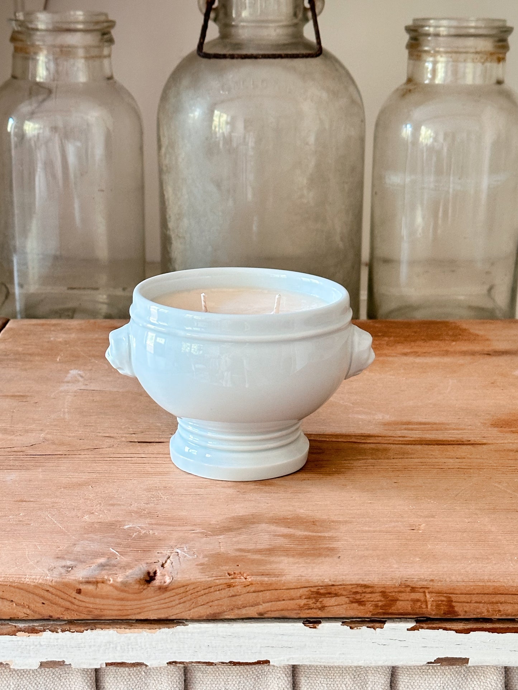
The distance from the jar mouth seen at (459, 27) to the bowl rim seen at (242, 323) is 48.8 cm.
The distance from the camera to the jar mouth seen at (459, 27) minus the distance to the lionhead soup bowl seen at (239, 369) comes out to 37.2 cm.
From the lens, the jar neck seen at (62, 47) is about 108.7 cm away.
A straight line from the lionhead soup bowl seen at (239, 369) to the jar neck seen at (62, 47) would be 49.7 cm long.
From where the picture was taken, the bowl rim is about 69.4 cm away.
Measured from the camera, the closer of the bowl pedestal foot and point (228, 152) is the bowl pedestal foot.
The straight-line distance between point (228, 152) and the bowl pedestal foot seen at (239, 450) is 38.7 cm.
